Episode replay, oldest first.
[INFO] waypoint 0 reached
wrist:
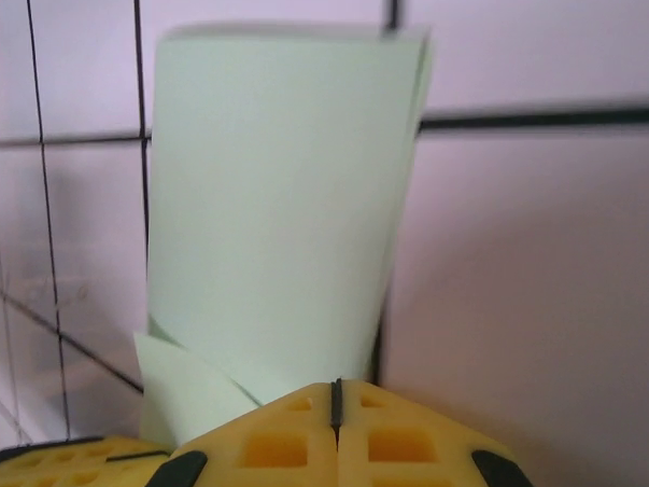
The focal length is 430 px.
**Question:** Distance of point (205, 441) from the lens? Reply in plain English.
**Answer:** Looking through the camera, point (205, 441) is about 6.7 centimeters away.

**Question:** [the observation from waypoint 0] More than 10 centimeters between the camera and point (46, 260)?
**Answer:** Yes.

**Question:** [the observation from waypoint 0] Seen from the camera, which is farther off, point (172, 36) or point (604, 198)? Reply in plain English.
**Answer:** Of the two, point (172, 36) and point (604, 198), the farther is point (172, 36).

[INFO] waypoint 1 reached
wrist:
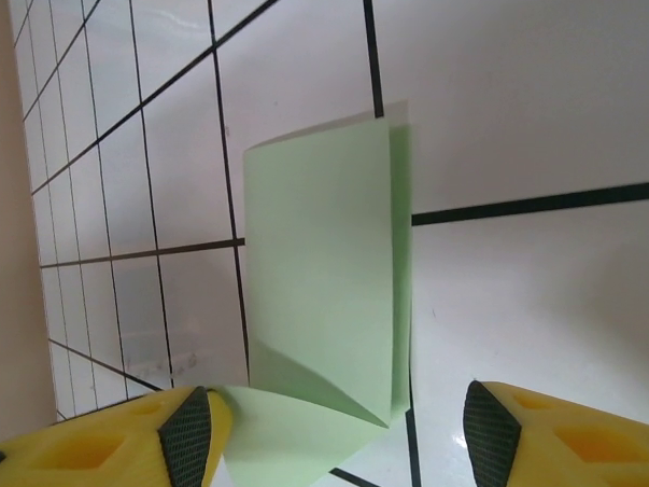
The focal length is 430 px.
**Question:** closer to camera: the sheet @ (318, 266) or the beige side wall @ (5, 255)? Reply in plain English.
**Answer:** Depth-wise, of the sheet @ (318, 266) and the beige side wall @ (5, 255), the nearer is the sheet.

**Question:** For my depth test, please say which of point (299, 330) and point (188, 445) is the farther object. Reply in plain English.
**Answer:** Comparing point (188, 445) and point (299, 330), the more distant object is point (299, 330).

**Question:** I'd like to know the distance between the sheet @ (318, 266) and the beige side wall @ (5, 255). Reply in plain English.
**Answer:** distance from the sheet @ (318, 266) to the beige side wall @ (5, 255) is roughly 61.1 centimeters

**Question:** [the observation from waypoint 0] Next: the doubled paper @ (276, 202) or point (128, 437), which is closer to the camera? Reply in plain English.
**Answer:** The nearer to the camera, of the doubled paper @ (276, 202) and point (128, 437), is the doubled paper @ (276, 202).

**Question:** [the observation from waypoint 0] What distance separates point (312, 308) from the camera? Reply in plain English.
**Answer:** The camera sees point (312, 308) at a depth of 10.7 centimeters.

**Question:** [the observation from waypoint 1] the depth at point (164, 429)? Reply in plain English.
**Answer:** The depth of point (164, 429) is 7.2 centimeters.

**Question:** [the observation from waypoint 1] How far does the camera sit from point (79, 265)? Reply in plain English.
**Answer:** The depth at point (79, 265) is 44.0 centimeters.

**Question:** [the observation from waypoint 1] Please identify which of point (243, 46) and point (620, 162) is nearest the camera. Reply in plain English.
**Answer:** Between point (243, 46) and point (620, 162), the one more in the foreground is point (620, 162).

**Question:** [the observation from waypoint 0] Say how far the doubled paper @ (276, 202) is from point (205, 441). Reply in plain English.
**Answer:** Measured in 3D, the distance from the doubled paper @ (276, 202) to point (205, 441) is 6.1 centimeters.

